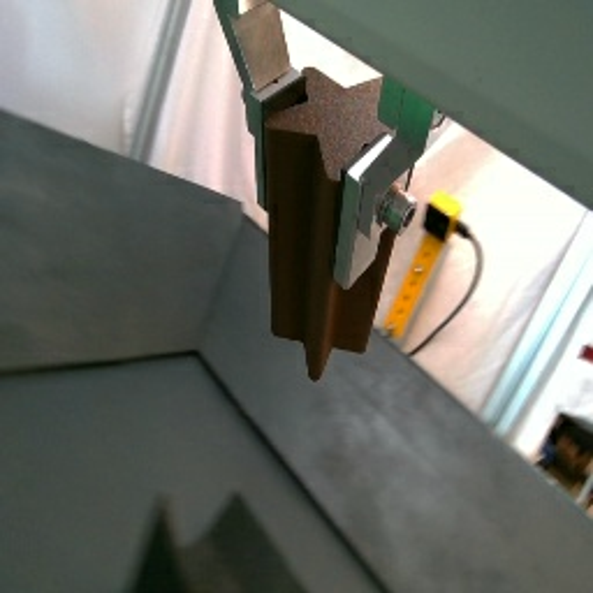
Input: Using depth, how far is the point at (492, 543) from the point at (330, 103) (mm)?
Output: 425 mm
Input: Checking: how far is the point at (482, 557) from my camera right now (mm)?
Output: 393 mm
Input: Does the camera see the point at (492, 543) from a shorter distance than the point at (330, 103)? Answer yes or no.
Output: no
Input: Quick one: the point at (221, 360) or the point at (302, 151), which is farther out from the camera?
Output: the point at (221, 360)
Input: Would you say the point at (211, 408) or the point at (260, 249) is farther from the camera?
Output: the point at (260, 249)
